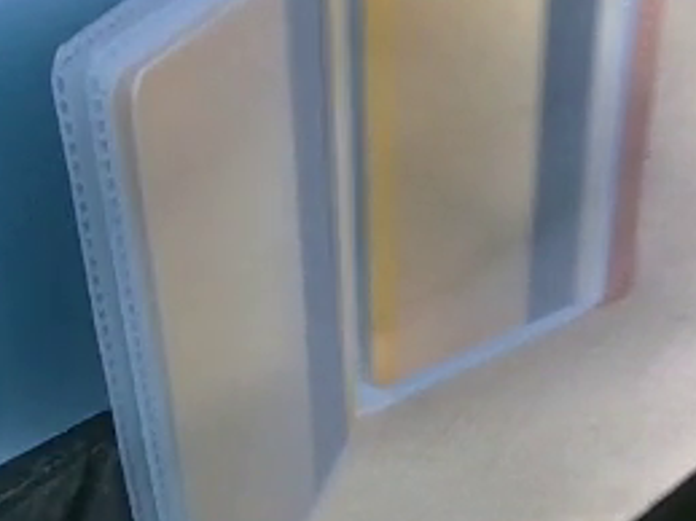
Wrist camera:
nearer the camera? the point at (x=654, y=159) or the point at (x=4, y=205)
point at (x=4, y=205)
Find the real distance, not the image one, between the point at (x=4, y=205) and the point at (x=339, y=495). Use centimetres.
10.6
Is it the point at (x=17, y=237) or the point at (x=339, y=495) that's farther from the camera?
point at (x=339, y=495)
How far is the point at (x=315, y=1) from where the picture was taken, in centimetres?
16.2
